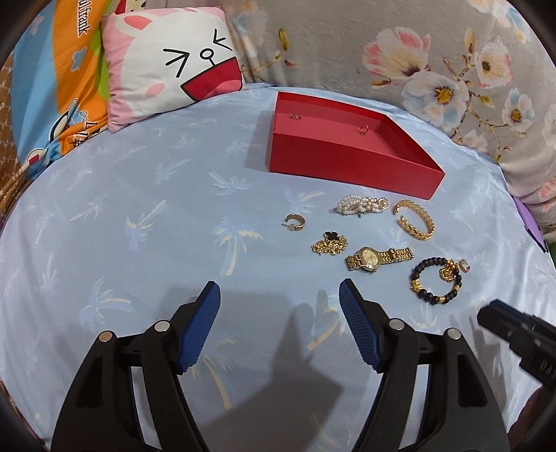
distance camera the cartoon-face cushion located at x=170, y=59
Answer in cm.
29.9 cm
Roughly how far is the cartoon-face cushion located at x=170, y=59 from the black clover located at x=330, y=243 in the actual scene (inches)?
18.2 in
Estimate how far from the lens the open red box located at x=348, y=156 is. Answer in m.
0.222 m
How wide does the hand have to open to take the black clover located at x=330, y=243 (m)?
0.019 m
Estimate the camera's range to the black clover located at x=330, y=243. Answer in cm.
17.8 cm
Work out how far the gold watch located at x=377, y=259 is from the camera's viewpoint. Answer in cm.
16.7 cm
